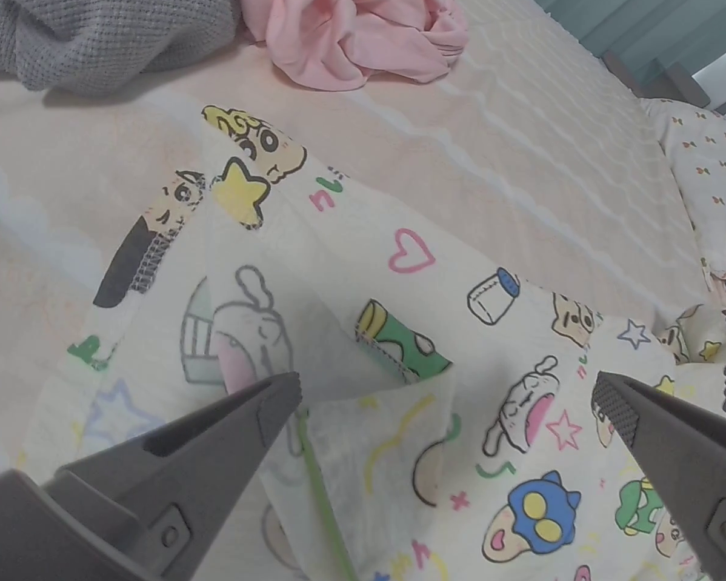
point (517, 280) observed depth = 16.6 centimeters
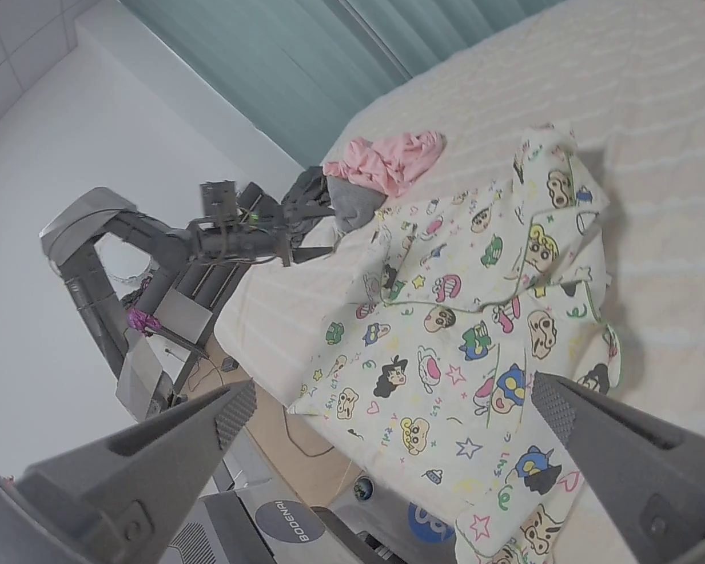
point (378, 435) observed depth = 37.5 centimeters
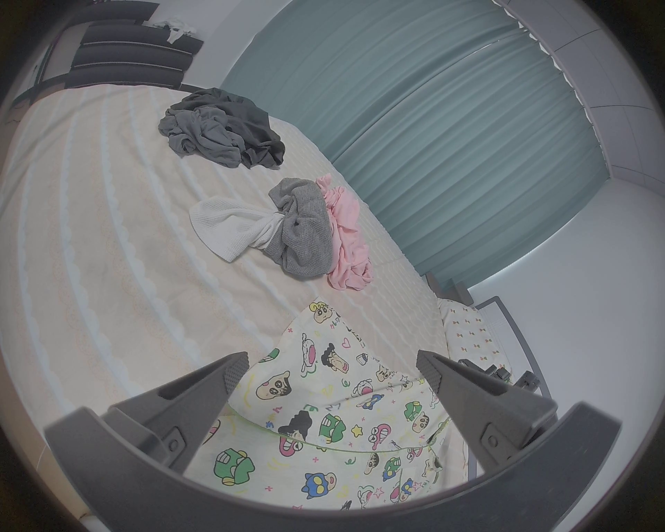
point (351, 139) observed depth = 124.1 centimeters
